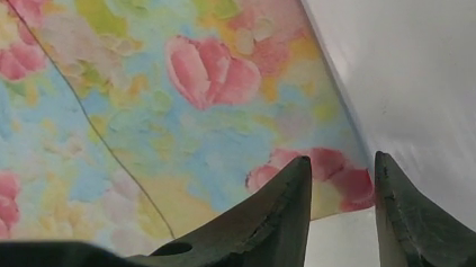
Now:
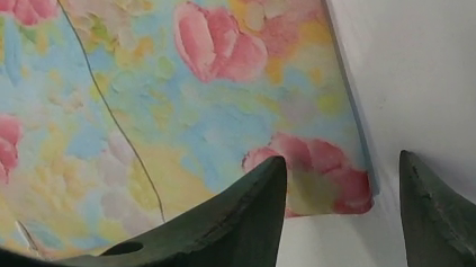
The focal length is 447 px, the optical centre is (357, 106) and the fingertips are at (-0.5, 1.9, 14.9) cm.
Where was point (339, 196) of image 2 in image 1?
[344, 196]
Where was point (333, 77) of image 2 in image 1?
[325, 86]
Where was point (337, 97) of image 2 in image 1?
[330, 105]
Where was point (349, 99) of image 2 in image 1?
[342, 105]
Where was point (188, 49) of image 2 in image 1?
[182, 80]
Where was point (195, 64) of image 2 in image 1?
[191, 94]
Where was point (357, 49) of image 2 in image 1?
[344, 59]
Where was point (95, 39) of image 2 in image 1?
[87, 84]
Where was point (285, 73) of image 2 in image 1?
[279, 90]
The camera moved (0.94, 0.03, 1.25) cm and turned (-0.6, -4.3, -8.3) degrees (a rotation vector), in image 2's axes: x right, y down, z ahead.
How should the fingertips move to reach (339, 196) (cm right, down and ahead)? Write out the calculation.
Same point in image 1: (344, 196)
Lens distortion: small
Corrected for the turn = (344, 196) rotated by (0.6, 4.3, 8.3) degrees = (365, 191)
Shift in x = 365 - 339 = 26 px
Pixels from centre = 365 - 357 = 8 px
Depth = (focal length × move right - pixels from centre × move ahead) / shift = (447 × 0.94 - 8 × 1.25) / 26 = (420.18 - 10) / 26 = 410.18 / 26 = 15.8 cm
Right of the camera = (x - centre x) × depth / focal length = (339 - 357) × 15.8 / 447 = -0.6 cm
Down from the camera = (y - centre y) × depth / focal length = (196 - 106) × 15.8 / 447 = 3.2 cm
From the fingertips = (right, down, depth) - fingertips = (-0.6, 3.2, 15.8) - (-0.5, 1.9, 14.9) = (-0.1, 1.3, 0.9) cm
Would the fingertips close on that exact spot? maybe
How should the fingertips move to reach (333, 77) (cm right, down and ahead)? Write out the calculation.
Same point in image 1: (325, 86)
Lens distortion: small
Corrected for the turn = (325, 86) rotated by (0.6, 4.3, 8.3) degrees = (362, 79)
Shift in x = 362 - 333 = 29 px
Pixels from centre = 362 - 357 = 5 px
Depth = (focal length × move right - pixels from centre × move ahead) / shift = (447 × 0.94 - 5 × 1.25) / 29 = (420.18 - 6.25) / 29 = 413.93 / 29 = 14.3 cm
Right of the camera = (x - centre x) × depth / focal length = (333 - 357) × 14.3 / 447 = -0.8 cm
Down from the camera = (y - centre y) × depth / focal length = (77 - 106) × 14.3 / 447 = -0.9 cm
From the fingertips = (right, down, depth) - fingertips = (-0.8, -0.9, 14.3) - (-0.5, 1.9, 14.9) = (-0.3, -2.8, -0.6) cm
Would the fingertips close on that exact spot? no
